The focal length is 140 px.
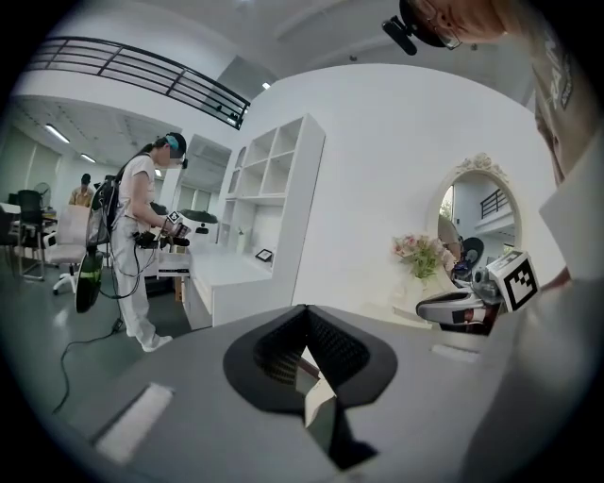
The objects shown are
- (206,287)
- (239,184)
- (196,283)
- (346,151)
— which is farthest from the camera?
(239,184)

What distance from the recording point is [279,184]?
3.382 feet

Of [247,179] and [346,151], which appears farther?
[247,179]

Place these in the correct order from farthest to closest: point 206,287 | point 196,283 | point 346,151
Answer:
point 346,151 → point 196,283 → point 206,287

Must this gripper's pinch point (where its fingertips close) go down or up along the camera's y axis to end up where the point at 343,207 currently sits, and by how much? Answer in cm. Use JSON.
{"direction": "up", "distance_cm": 24.3}

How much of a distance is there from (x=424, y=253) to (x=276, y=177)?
3.291 ft

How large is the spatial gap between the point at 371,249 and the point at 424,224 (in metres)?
0.293

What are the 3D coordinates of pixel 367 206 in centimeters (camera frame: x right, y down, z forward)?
(35.6, -18.0, 73.9)

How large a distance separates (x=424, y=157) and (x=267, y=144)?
47.82 inches

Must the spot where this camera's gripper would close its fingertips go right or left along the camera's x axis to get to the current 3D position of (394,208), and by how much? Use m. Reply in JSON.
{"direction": "right", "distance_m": 0.462}

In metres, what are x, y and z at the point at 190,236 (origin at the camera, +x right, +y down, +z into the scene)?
(-1.299, -0.026, 1.385)

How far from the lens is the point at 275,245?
3.740 feet

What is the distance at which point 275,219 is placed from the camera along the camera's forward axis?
45.97 inches

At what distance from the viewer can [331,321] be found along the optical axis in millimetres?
81

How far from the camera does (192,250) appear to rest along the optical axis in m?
0.936

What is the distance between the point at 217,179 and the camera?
10.047 feet

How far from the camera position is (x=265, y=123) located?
1533 millimetres

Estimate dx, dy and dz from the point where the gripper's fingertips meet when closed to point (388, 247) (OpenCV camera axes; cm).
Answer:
(42.4, -0.7, 55.0)

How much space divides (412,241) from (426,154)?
1.735 ft

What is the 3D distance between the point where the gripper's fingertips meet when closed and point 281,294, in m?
0.863

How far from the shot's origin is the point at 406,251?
463 mm

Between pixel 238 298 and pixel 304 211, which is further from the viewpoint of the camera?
pixel 304 211

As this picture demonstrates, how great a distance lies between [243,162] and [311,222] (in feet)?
2.784

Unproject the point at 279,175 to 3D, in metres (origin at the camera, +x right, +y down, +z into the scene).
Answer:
(-0.178, -0.475, 1.018)

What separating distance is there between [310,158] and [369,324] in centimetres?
100.5

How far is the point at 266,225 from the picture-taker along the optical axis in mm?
1219

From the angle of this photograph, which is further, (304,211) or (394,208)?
(304,211)
